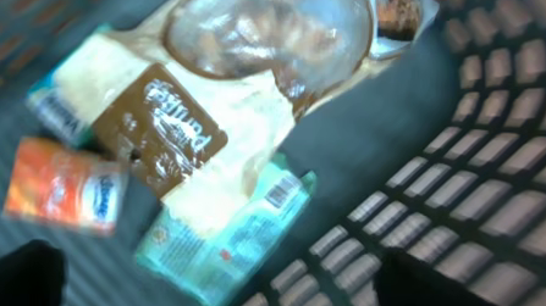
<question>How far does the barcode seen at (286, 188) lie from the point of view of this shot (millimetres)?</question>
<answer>About 277 millimetres.</answer>
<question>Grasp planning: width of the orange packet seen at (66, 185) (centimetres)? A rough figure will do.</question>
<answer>About 5 centimetres.</answer>
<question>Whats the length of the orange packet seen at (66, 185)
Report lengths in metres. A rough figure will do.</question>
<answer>About 0.08 metres.</answer>
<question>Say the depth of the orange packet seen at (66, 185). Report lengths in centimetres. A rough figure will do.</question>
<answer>About 27 centimetres.</answer>
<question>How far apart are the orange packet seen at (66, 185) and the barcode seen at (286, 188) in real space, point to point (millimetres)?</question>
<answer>About 150 millimetres.</answer>
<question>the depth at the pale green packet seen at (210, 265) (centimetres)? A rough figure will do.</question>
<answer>About 27 centimetres.</answer>
